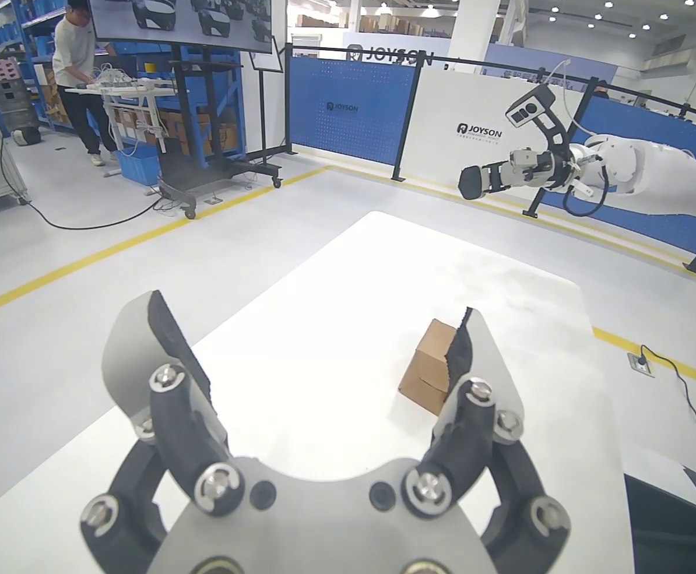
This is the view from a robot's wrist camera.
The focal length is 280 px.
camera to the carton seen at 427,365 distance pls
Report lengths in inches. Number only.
13.6
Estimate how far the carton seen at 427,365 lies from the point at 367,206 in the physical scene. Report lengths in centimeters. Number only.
233.8
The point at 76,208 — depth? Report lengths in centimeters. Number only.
191.0
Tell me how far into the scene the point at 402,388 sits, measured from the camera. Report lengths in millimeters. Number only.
385
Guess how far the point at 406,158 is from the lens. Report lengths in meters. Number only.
3.199
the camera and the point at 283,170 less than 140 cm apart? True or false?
false
